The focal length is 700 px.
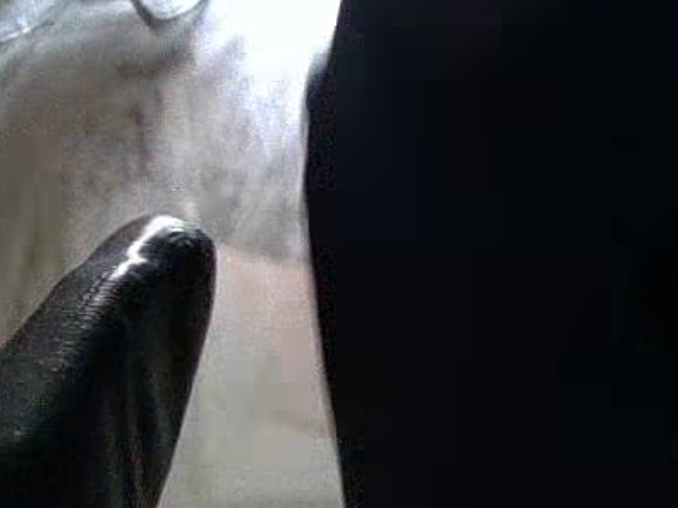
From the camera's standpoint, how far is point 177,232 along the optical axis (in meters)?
0.10

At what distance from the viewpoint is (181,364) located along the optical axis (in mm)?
91

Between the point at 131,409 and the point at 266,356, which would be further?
the point at 266,356

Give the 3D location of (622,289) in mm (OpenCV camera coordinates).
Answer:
(38, 5, 89)

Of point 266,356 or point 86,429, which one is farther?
point 266,356

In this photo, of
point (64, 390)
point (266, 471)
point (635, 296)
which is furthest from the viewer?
point (266, 471)

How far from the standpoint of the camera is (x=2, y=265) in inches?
40.46

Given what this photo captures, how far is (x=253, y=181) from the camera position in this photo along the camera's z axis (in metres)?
0.98

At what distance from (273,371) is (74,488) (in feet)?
2.47

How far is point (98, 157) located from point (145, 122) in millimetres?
90

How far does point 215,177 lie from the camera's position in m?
1.01

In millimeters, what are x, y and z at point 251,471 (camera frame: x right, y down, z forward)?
(-90, 229, 748)

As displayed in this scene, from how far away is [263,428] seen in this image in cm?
77.2

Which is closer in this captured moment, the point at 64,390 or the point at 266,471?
the point at 64,390

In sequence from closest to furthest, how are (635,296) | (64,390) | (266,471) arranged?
1. (64,390)
2. (635,296)
3. (266,471)

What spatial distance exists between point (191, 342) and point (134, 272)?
1.7cm

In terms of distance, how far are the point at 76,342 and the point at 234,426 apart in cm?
74.2

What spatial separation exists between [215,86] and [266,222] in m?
0.33

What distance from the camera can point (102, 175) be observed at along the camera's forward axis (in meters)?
1.08

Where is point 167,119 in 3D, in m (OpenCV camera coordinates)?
(-0.273, -0.216, 1.123)

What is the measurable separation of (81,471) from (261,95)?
3.498 feet

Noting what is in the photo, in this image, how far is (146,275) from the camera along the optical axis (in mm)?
83

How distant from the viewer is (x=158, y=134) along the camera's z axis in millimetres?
1105
